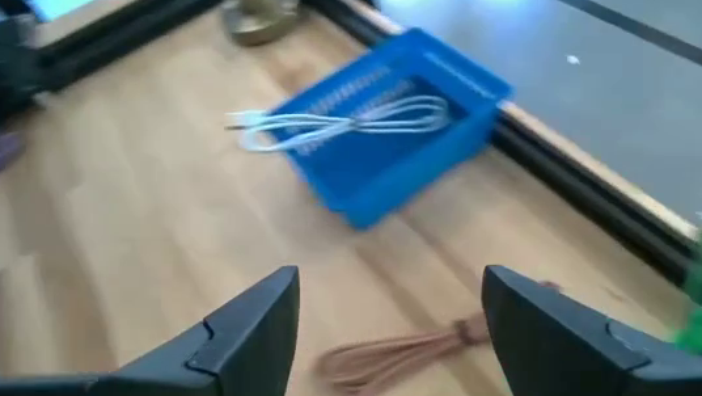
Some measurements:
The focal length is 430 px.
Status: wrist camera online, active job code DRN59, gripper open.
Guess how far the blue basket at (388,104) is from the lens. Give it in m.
0.370
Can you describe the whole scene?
Two dark gripper fingers reach in over a light wooden tabletop with a dark edge. A blue plastic container with a bundled white cable across it sits near the edge, and a brownish bundled cord lies between the fingers. A grey floor shows beyond the table, and a bit of something green is at the right side.
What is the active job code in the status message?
The active job code is DRN59.
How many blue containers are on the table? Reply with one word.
One
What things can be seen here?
Blue container, white cable, brownish cord, wooden table, gripper fingers, brass-coloured object, something green
